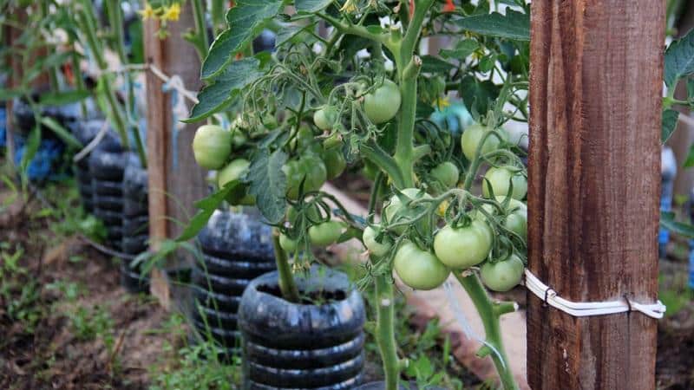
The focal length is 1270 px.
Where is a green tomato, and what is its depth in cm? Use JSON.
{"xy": [462, 245], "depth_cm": 113.5}
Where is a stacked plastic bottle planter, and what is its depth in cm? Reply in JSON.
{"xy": [228, 272], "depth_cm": 210.6}
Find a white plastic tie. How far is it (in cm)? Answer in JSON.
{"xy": [589, 305], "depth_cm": 115.5}
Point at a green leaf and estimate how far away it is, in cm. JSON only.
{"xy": [225, 88], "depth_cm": 128.9}
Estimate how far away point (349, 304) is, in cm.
179.6
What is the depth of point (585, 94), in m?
1.127
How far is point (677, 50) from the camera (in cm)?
124.6
